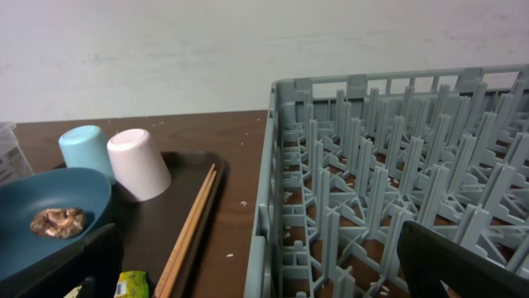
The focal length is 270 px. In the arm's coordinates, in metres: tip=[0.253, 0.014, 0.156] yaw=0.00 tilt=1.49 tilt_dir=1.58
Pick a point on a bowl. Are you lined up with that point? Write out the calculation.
Bowl: pixel (76, 186)
Spot straight below the gripper: below the picture
Error right in the picture ≈ -0.272 m
Error up in the picture ≈ 0.228 m
Picture right, in the arm's axes = (cos(yaw), sin(yaw)) = (cos(0.00), sin(0.00)) = (1.000, 0.000)
Picture up, in the arm's axes = (-sin(yaw), cos(yaw)) = (0.000, 1.000)
Move = error right * picture right + error up * picture up = -0.272 * (1.000, 0.000) + 0.228 * (0.000, 1.000) = (-0.272, 0.228) m
Target = tip + move = (0.253, 0.014) + (-0.272, 0.228) = (-0.019, 0.242) m
Distance to move = sqrt((-0.272)^2 + 0.228^2) = 0.355 m
Lined up (within 0.02 m)? 0.355 >= 0.02, so no
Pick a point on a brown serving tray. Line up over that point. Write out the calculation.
Brown serving tray: pixel (150, 219)
Spot straight below the gripper: below the picture
Error right in the picture ≈ -0.162 m
Error up in the picture ≈ 0.188 m
Picture right, in the arm's axes = (cos(yaw), sin(yaw)) = (cos(0.00), sin(0.00)) = (1.000, 0.000)
Picture up, in the arm's axes = (-sin(yaw), cos(yaw)) = (0.000, 1.000)
Move = error right * picture right + error up * picture up = -0.162 * (1.000, 0.000) + 0.188 * (0.000, 1.000) = (-0.162, 0.188) m
Target = tip + move = (0.253, 0.014) + (-0.162, 0.188) = (0.091, 0.202) m
Distance to move = sqrt((-0.162)^2 + 0.188^2) = 0.248 m
Already lined up (within 0.02 m)? 0.248 >= 0.02, so no
